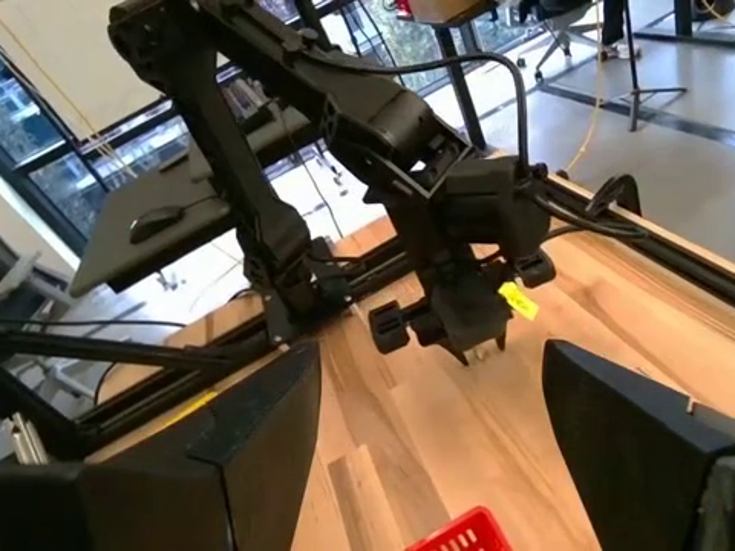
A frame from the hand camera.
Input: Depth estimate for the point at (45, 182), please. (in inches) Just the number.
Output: 129.1
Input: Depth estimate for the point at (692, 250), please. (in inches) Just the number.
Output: 19.1
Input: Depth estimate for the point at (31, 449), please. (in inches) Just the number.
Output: 24.0
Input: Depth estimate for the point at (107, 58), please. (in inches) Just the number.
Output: 102.3
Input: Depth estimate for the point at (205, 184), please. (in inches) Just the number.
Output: 44.6
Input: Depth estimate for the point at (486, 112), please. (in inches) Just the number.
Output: 119.4
